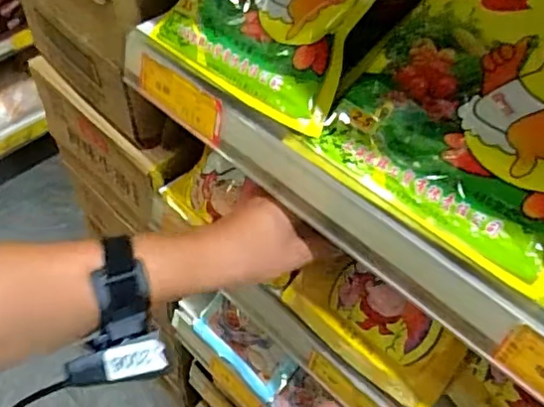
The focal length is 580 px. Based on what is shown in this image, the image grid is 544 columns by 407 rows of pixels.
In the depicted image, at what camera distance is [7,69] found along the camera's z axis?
151.2 cm

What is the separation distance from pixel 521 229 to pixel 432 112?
87 millimetres

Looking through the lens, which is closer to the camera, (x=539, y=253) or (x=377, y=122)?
(x=539, y=253)

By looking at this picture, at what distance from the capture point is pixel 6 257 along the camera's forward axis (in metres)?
0.36

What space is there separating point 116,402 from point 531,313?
1.04 meters

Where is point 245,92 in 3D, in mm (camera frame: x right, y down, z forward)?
(-20, -77, 405)

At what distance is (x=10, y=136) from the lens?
5.261 feet

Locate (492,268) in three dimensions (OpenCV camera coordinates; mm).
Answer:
(117, 35, 330)

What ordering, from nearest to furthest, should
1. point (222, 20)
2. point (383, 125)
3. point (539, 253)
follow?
point (539, 253), point (383, 125), point (222, 20)

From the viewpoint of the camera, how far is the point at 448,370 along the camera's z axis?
1.536 feet

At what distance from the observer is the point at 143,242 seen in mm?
396

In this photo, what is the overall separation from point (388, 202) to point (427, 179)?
0.03 m

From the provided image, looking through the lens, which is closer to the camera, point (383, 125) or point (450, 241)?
point (450, 241)

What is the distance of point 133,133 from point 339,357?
0.31 metres

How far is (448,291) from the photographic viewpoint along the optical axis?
1.163 feet

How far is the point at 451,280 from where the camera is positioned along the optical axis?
349mm

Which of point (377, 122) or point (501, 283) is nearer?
point (501, 283)

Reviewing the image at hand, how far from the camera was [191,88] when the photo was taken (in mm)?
442

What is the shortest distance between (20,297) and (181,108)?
7.64 inches

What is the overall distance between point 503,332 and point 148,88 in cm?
32.4

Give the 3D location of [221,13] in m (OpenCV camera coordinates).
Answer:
(-0.038, -0.138, 0.421)

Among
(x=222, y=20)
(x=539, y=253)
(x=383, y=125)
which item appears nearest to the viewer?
(x=539, y=253)

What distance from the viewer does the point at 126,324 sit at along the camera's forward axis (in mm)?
390
